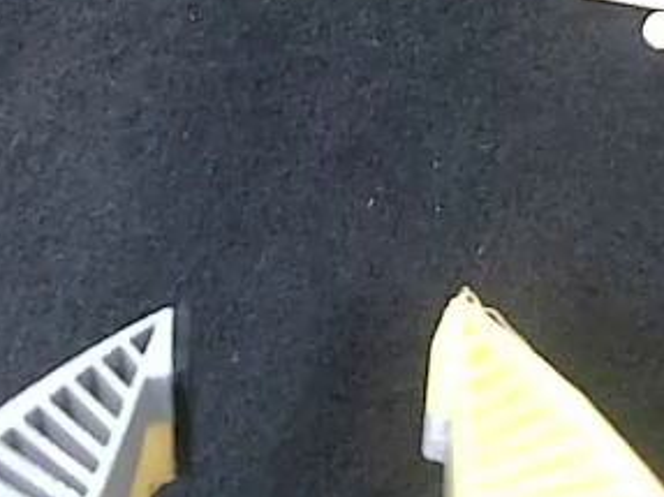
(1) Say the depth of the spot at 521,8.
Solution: Approximately 17.0 cm
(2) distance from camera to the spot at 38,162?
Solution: Approximately 16.7 cm
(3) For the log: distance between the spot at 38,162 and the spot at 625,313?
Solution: Approximately 9.3 cm
